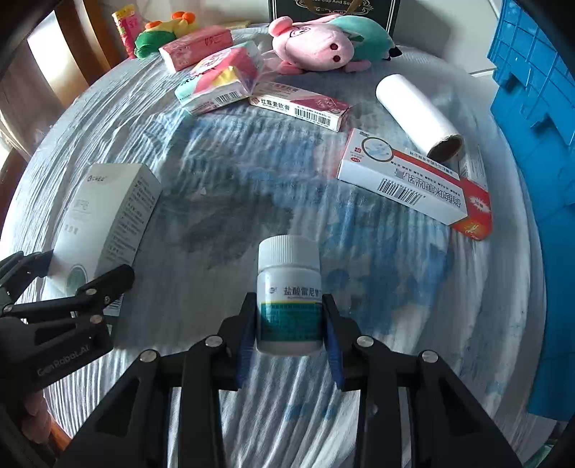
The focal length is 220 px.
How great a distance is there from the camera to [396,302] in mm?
173

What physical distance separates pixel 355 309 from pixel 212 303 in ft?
0.386

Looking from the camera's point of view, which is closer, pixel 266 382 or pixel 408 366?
pixel 408 366

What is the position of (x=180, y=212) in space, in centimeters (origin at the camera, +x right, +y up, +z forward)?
(-10.7, 3.0, 20.2)

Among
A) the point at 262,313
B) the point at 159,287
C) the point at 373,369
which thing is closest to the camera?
the point at 373,369

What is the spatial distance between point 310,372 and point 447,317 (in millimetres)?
142

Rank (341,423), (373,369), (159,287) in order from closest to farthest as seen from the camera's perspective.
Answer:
1. (373,369)
2. (341,423)
3. (159,287)

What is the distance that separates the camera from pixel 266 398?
150mm

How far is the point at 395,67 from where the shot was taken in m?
0.347

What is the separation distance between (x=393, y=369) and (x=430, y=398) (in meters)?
0.019

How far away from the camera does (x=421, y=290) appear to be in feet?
0.577

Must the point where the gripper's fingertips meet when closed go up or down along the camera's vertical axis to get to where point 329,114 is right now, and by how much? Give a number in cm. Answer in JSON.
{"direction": "up", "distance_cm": 18.5}

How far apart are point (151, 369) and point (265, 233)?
0.484 feet

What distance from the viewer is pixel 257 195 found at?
207mm

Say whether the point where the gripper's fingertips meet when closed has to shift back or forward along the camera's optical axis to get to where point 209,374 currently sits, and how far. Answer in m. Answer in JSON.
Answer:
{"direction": "back", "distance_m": 0.068}

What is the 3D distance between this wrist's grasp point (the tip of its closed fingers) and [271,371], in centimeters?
7.8

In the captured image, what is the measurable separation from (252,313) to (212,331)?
0.079 metres

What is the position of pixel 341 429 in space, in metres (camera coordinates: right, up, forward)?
(0.045, -0.152, 0.129)

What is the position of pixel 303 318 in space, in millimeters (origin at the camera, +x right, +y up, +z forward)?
(8, -36, 102)

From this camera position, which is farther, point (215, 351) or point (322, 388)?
point (322, 388)

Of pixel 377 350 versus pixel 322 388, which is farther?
pixel 322 388

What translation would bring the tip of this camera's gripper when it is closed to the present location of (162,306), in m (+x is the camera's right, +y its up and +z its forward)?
(-0.110, -0.018, 0.037)

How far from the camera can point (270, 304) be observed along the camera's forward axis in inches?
4.11

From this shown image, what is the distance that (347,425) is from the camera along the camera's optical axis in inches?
5.14

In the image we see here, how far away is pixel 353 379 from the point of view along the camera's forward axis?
6.6 centimetres

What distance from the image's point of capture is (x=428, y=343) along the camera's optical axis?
6.17 inches

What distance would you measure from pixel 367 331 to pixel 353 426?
8.6 cm
